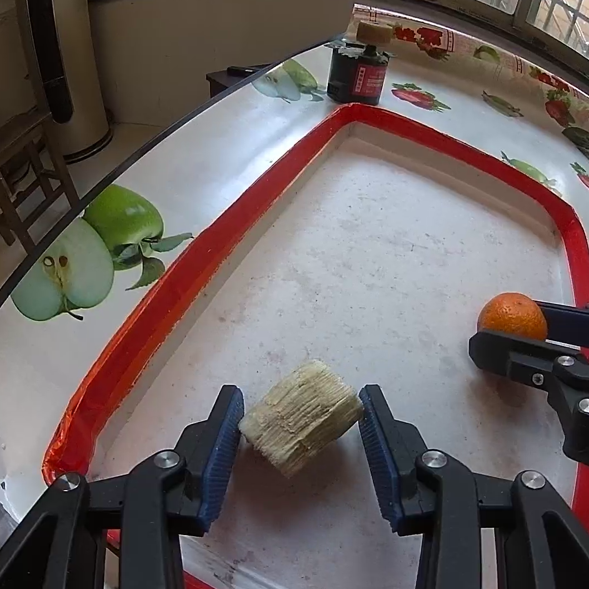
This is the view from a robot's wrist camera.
**From the camera's view, is the claim 'the beige cut chunk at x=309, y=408 is not left of the orange at x=512, y=313' mistaken?**
yes

**With x increasing toward the image's left edge, which of the orange at x=512, y=313 or the beige cut chunk has the smaller x?**
the orange

**If y counts upward from the bottom of the image, does min(y of the beige cut chunk, y of the orange at x=512, y=313) equal the y of the beige cut chunk?**
yes

